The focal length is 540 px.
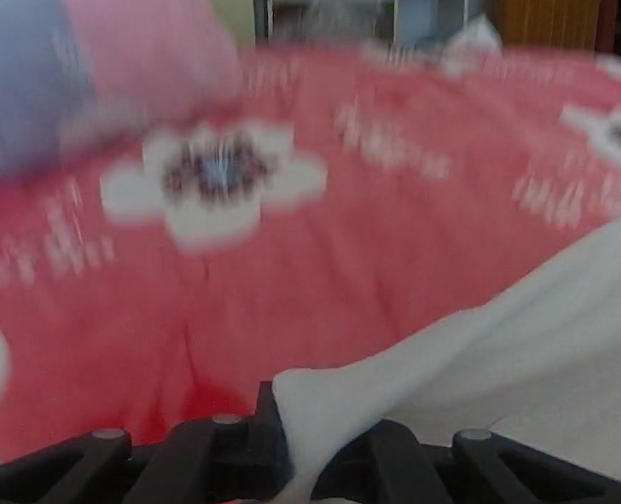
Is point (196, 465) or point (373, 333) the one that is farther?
point (373, 333)

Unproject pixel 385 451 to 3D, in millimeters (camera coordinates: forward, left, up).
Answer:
(88, -13, -34)

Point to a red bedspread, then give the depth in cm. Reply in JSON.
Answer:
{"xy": [355, 221], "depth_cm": 42.3}

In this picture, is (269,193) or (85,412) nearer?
(85,412)

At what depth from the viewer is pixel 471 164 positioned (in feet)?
1.659

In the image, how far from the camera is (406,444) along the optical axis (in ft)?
0.298

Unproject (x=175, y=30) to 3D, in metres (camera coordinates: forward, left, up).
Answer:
(0.522, 0.138, 0.232)

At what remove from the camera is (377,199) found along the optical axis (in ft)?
1.470

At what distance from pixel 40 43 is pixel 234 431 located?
45.3cm

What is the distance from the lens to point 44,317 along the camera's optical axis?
32.5cm

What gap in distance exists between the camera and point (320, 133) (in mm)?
580

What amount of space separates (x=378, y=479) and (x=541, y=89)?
801 mm

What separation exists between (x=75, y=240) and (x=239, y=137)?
0.234m

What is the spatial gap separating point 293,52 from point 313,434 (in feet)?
2.951

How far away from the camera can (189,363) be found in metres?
0.294

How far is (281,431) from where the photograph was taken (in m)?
0.103

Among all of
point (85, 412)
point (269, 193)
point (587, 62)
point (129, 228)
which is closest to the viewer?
point (85, 412)

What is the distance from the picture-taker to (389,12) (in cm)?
176.5
